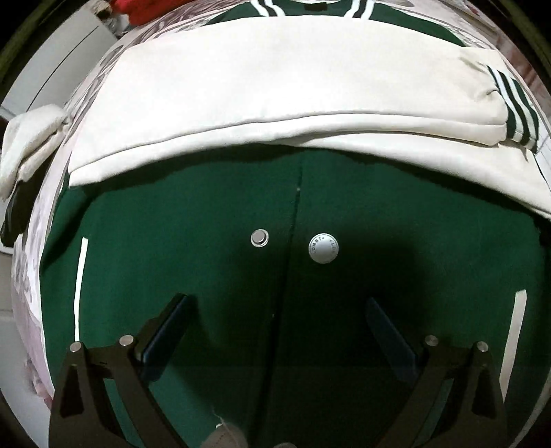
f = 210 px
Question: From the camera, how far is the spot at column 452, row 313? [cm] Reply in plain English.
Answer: It's roughly 8.6 cm from the lens.

